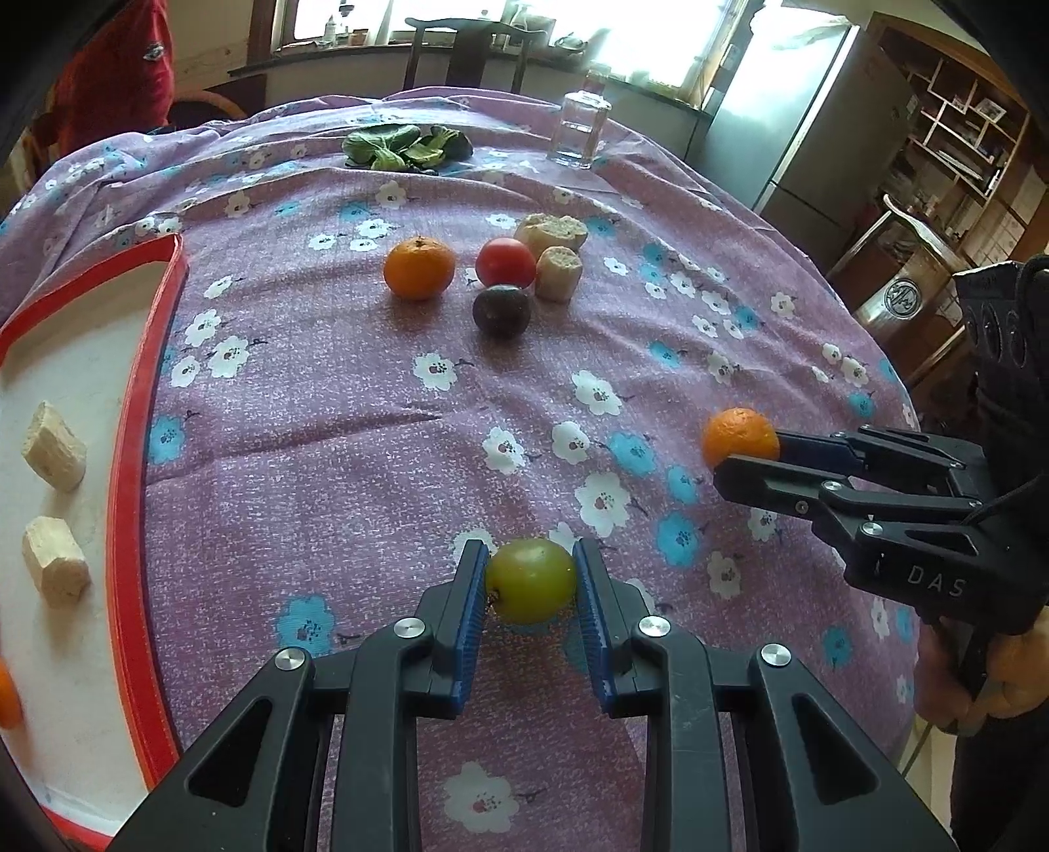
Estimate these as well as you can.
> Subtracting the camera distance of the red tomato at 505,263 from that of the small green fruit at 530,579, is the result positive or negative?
negative
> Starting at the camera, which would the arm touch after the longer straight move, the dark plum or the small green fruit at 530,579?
the dark plum
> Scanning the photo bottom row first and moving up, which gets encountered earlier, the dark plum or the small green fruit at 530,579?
the small green fruit
